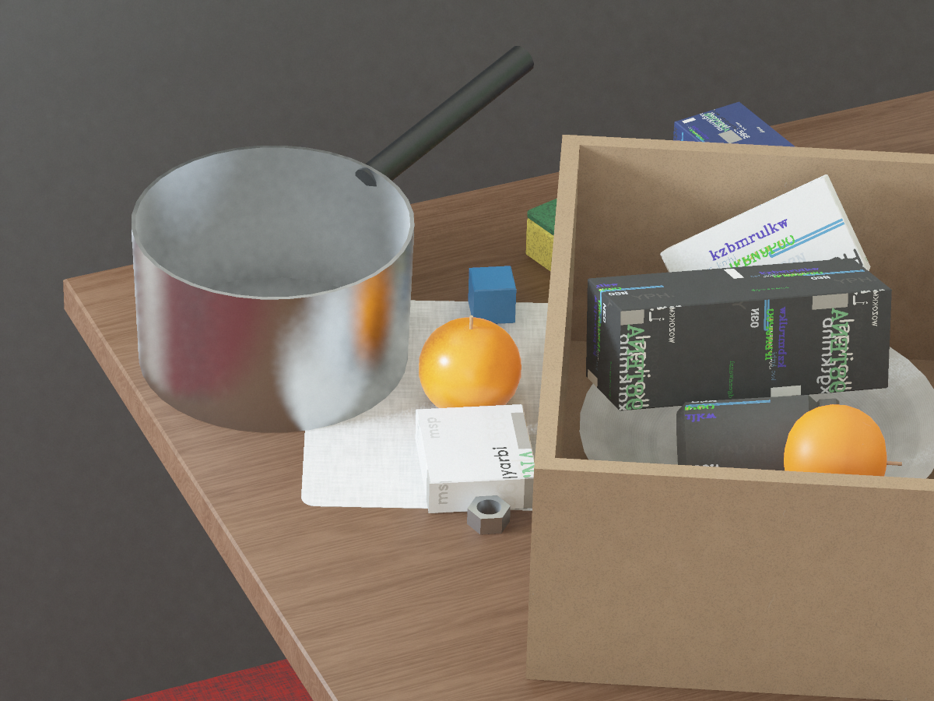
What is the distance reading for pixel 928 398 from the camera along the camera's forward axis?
2.962 meters

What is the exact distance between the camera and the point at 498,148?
360.5 centimetres

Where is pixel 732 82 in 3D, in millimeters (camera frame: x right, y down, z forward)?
(227, -228, 3672)

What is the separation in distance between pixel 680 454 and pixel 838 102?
981mm

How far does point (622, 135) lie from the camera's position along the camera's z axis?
3.653m

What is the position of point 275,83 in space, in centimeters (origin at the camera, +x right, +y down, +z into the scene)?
(-15.5, -21.6, 347.6)

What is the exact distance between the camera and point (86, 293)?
3.159 meters

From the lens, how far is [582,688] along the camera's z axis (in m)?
2.796

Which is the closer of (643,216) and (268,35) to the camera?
(643,216)

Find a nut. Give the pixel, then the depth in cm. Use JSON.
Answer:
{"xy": [488, 515], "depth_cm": 292.5}

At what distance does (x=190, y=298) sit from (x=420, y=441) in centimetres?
18.7

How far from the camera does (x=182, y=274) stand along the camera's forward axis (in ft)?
10.296

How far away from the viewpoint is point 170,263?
3.121 metres

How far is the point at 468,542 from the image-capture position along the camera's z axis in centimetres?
292.1

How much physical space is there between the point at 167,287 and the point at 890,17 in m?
0.953

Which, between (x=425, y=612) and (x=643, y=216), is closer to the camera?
(x=425, y=612)

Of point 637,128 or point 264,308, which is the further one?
point 637,128

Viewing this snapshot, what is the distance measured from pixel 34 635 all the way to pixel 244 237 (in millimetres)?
659
